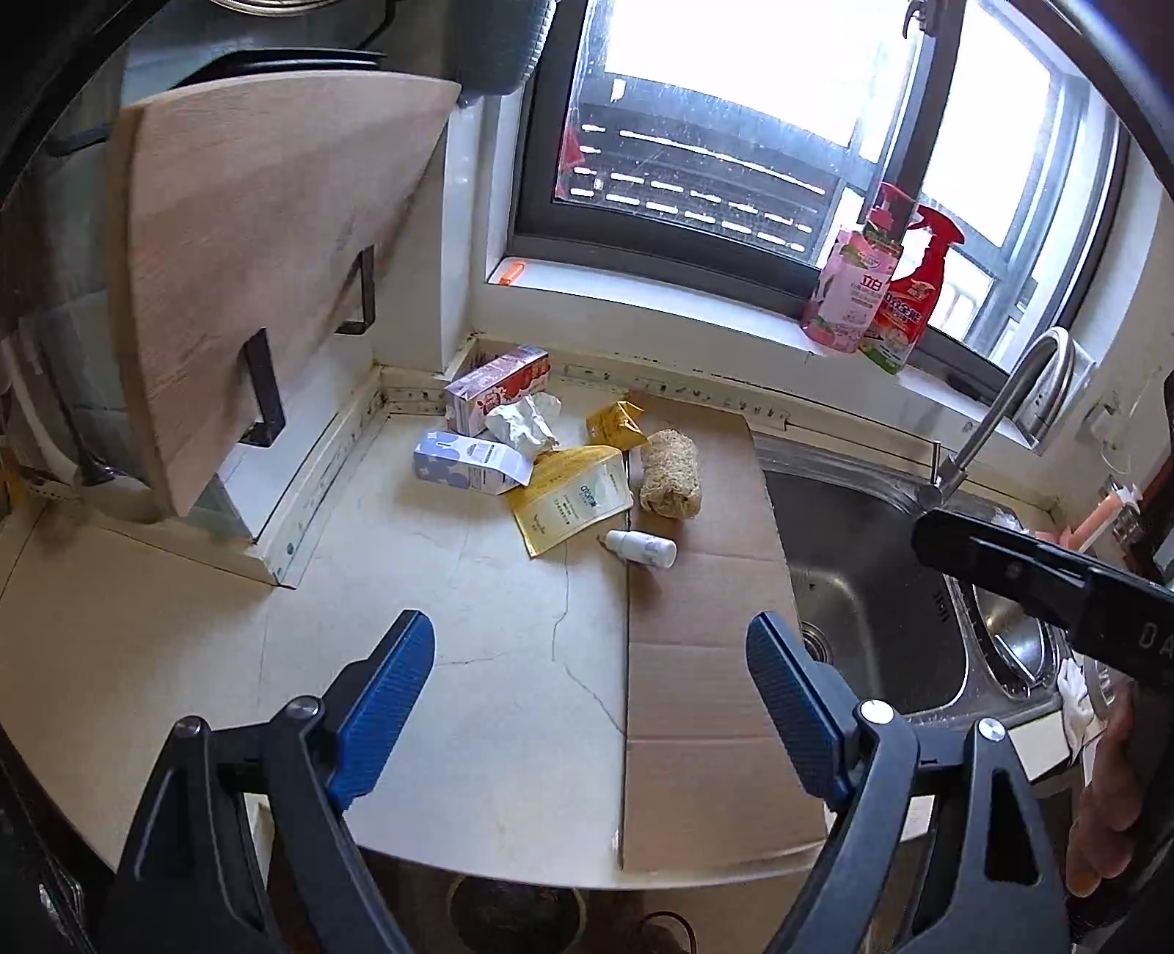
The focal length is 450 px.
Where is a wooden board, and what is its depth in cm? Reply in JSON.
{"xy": [271, 180], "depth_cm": 12.7}
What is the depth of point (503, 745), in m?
0.28
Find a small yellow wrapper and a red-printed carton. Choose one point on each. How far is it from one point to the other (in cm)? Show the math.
Small yellow wrapper: at (613, 425), depth ~ 45.4 cm
Red-printed carton: at (519, 372), depth ~ 48.9 cm
Gap across the image ~ 12.2 cm
Depth gap = 48.9 - 45.4 = 3.5 cm
Total distance = sqrt(gap across the image**2 + depth gap**2) = sqrt(12.2**2 + 3.5**2) = 12.7 cm
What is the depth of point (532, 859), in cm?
22.7
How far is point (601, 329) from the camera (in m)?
0.54
